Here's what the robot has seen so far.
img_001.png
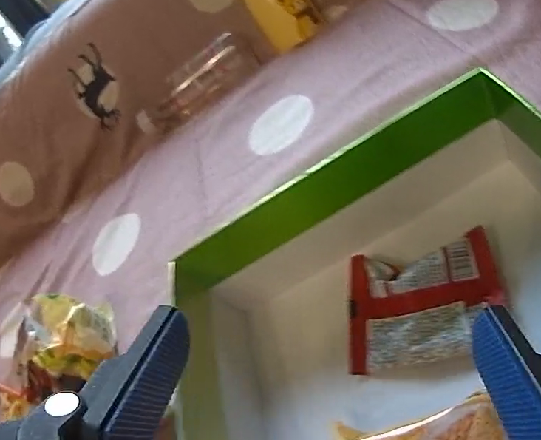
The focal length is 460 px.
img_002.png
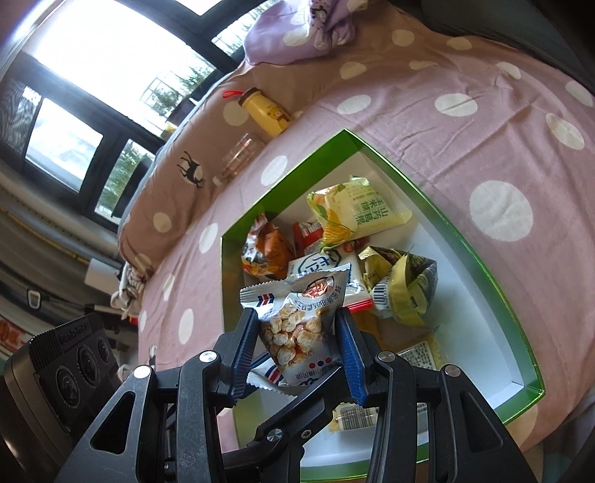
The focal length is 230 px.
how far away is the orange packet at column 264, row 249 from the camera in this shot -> About 23.2 centimetres.
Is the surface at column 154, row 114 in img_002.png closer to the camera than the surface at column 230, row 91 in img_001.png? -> Nope.
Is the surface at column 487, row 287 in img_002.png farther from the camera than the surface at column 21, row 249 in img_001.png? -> Nope.
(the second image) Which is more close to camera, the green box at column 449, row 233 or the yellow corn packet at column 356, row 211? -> The green box.
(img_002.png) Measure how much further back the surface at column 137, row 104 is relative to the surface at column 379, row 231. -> About 63.0 centimetres.
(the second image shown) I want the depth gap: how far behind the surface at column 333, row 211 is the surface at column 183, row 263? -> About 31.7 centimetres.
